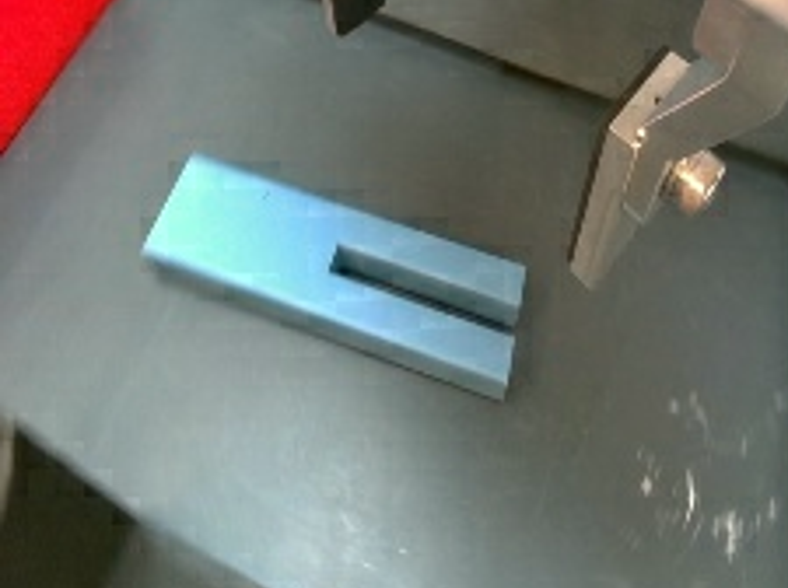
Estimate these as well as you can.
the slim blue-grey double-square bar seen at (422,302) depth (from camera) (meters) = 0.227
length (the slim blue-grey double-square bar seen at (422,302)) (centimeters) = 14.8
